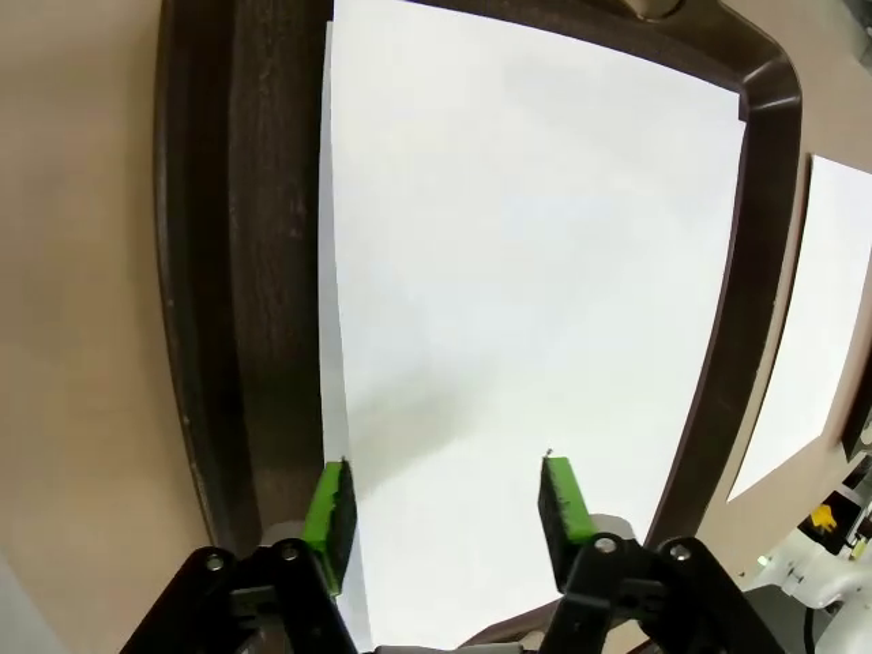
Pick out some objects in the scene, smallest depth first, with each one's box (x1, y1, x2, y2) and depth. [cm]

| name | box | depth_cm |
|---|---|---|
| dark brown tray | [154, 0, 801, 552] | 12.3 |
| white paper sheet | [331, 0, 744, 647] | 17.9 |
| white paper sheet | [729, 157, 872, 500] | 31.0 |

